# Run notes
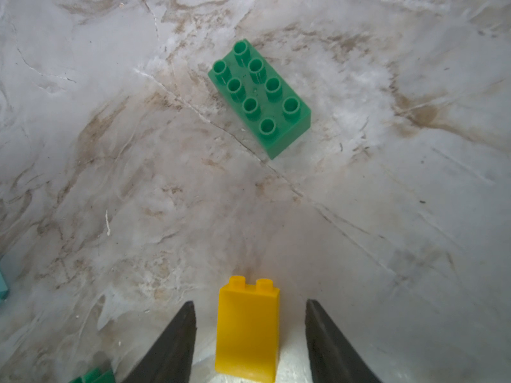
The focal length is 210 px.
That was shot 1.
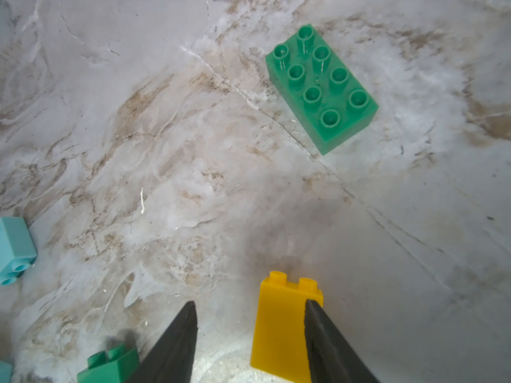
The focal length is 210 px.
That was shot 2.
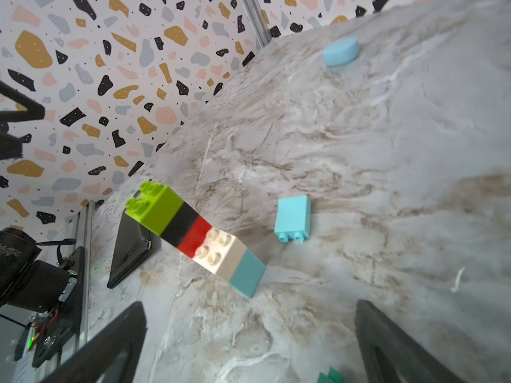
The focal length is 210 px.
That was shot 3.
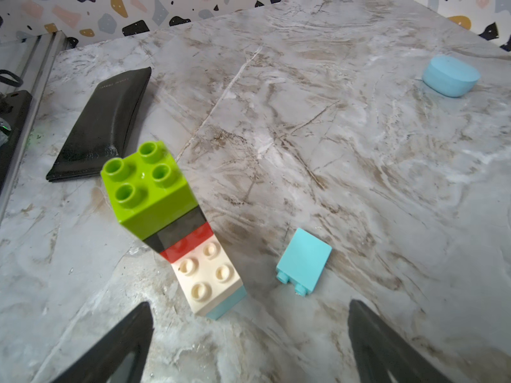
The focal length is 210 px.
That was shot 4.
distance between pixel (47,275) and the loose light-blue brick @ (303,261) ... 23 centimeters.
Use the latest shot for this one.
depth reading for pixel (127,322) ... 8 centimeters.
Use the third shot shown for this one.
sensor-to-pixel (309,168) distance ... 26 centimeters.
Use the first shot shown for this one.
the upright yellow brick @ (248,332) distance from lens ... 11 centimeters.
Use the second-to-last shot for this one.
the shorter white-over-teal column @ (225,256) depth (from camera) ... 17 centimeters.
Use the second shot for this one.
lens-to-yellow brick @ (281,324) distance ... 11 centimeters.
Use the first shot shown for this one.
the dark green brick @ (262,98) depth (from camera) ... 12 centimeters.
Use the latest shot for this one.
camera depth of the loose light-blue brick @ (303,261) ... 17 centimeters.
